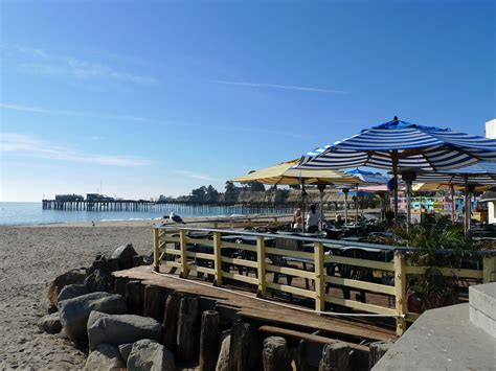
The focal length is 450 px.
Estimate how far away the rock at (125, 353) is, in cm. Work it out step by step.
Endpoints: (130, 342), (125, 362)
Physical size ≈ 28.6 cm
Size in the image = √((130 − 125)² + (362 − 342)²) = 21 px
Depth = focal length × physical size ÷ size in the image = 450 × 28.6 ÷ 21 = 612.9 cm
